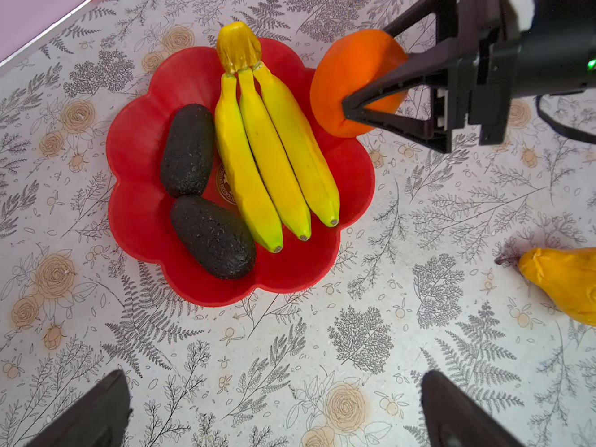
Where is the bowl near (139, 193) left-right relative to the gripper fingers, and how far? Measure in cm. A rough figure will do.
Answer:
It comes to 14 centimetres left.
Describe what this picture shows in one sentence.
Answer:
A black gripper holds an orange at the edge of a red scalloped bowl containing a bunch of bananas and two dark avocado-like fruits, on a surface with a floral and leaf pattern, with another yellow item off to the right.
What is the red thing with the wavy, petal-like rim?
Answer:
It is a bowl.
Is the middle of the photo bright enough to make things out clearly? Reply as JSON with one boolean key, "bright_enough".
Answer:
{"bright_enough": true}
